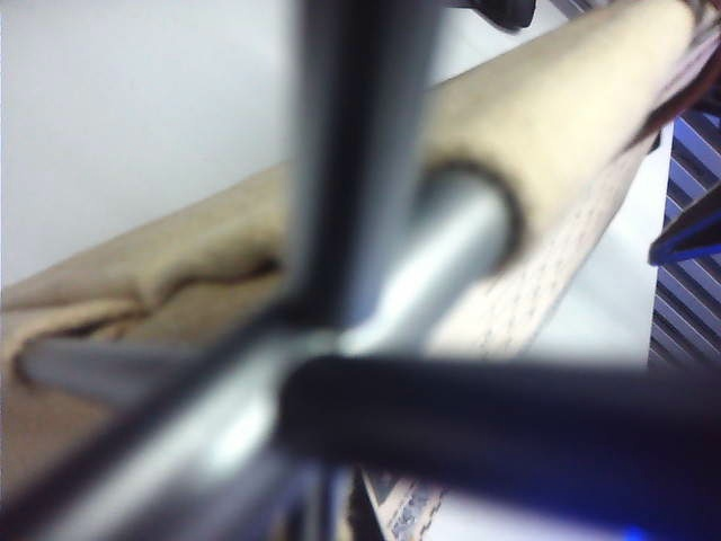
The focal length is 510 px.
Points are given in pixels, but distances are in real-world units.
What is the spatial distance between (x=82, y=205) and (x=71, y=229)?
1.0 cm

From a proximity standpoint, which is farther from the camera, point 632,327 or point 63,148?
point 632,327

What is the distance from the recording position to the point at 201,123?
216 millimetres

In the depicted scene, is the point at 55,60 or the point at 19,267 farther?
the point at 55,60

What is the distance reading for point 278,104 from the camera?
245mm

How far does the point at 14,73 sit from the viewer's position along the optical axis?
183 millimetres

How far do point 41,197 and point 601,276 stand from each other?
0.954 feet

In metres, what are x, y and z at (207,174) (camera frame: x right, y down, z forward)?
(-0.065, -0.039, 0.206)

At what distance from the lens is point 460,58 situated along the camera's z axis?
351mm

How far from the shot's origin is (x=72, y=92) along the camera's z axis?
192 mm

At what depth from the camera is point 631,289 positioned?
32.6cm

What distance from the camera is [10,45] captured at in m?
0.19

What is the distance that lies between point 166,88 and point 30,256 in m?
0.09

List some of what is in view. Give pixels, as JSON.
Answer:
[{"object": "canvas sleeve", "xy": [563, 102]}, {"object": "silver rod", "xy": [451, 237]}]

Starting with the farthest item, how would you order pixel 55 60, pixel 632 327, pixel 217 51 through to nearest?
1. pixel 632 327
2. pixel 217 51
3. pixel 55 60

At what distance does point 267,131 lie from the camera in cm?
23.3

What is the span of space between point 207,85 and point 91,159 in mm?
67

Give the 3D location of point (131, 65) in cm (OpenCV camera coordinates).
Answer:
(-9.8, -8.5, 21.1)
